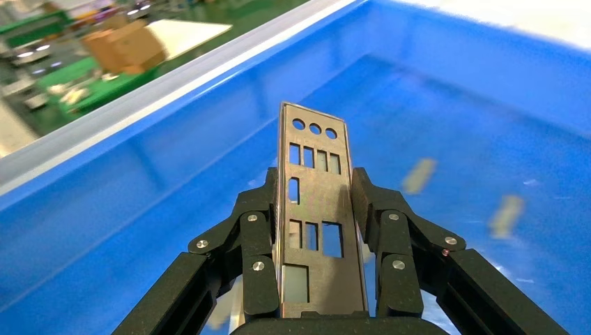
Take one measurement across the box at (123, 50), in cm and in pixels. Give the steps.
Actual size ≈ 33.1 cm
Endpoints: (96, 58), (159, 41)
Size in the image = sqrt((159 - 96)^2 + (58 - 41)^2) = 65 px
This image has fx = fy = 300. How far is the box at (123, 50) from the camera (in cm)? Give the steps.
Distance from the camera = focal length * actual size / size in the image = 300 * 33.1 / 65 = 152.8 cm
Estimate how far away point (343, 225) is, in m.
0.149
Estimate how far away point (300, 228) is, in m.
0.141
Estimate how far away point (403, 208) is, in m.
0.125
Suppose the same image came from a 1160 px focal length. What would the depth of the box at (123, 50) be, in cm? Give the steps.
Distance from the camera = focal length * actual size / size in the image = 1160 * 33.1 / 65 = 590.7 cm
